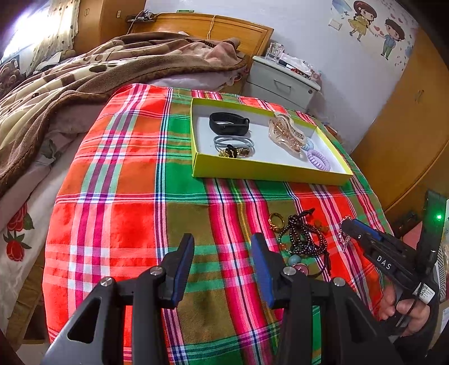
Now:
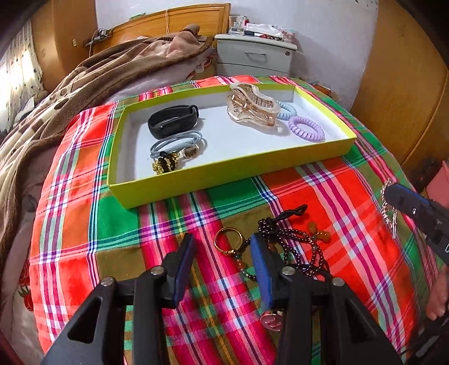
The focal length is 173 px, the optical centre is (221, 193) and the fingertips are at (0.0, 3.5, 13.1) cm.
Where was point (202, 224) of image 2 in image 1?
[254, 200]
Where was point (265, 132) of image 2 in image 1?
[292, 155]
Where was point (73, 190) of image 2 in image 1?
[133, 147]
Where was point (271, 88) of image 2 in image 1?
[298, 123]
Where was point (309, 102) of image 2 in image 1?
[324, 142]
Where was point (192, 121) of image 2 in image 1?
[244, 130]
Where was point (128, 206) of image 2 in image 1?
[198, 174]
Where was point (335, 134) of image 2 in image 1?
[338, 170]
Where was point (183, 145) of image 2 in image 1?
[242, 145]
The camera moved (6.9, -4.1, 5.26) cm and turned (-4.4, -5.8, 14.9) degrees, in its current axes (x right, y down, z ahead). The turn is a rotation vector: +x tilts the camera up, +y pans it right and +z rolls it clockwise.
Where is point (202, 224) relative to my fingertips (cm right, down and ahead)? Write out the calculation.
Same point in image 1: (254, 200)
Lens distortion: small
Corrected for the turn = (254, 200) rotated by (4.4, 5.8, -14.9) degrees = (271, 176)
Disparity in x = 271 - 202 = 69 px
Pixels from centre = 271 - 221 = 50 px
Depth = (focal length * move right - pixels from centre * move ahead) / disparity = (173 * 6.9 - 50 * 5.26) / 69 = (1193.7 - 263) / 69 = 930.7 / 69 = 13.5 cm
Right of the camera = (x - centre x) * depth / focal length = (202 - 221) * 13.5 / 173 = -1.5 cm
Down from the camera = (y - centre y) * depth / focal length = (224 - 193) * 13.5 / 173 = 2.4 cm
Offset = (right, down, depth) - fingertips = (-1.5, 2.4, 13.5) - (0.0, 3.5, 13.1) = (-1.5, -1.1, 0.4) cm
Between the fingers? maybe
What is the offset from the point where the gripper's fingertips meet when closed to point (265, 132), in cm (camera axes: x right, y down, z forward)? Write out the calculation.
Same point in image 1: (292, 155)
Lens distortion: too large to triangulate
Depth by eye: about 20.0 cm
Right of the camera: about 5.4 cm
Down from the camera: about -7.4 cm
Offset = (right, down, depth) - fingertips = (5.4, -7.4, 20.0) - (0.0, 3.5, 13.1) = (5.4, -10.9, 6.9) cm
Between the fingers? no
